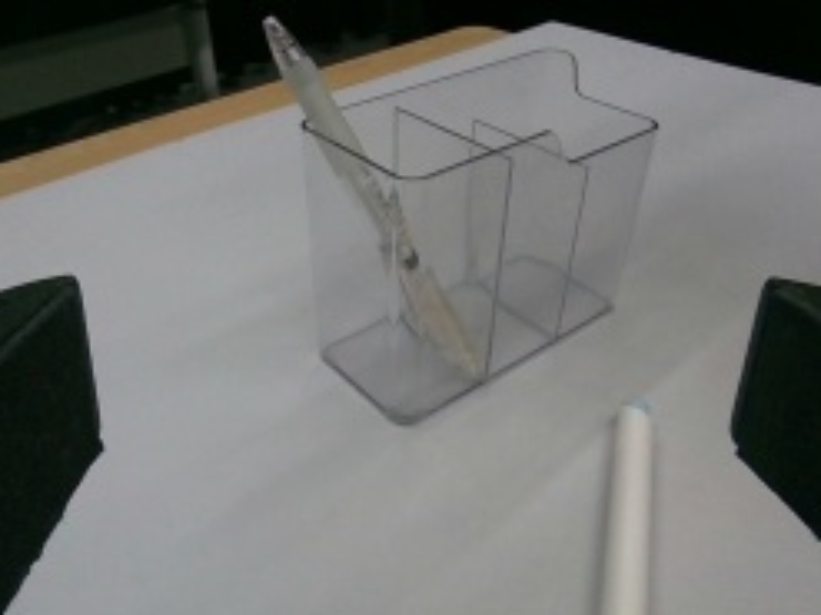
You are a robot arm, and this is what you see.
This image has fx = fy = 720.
(1) Does the organizer stretch wider than 30 cm? Yes or no?
Solution: no
(2) Estimate how far from the lens the pen at <433, 317> is. (Unit: centimeters)
Solution: 25.1
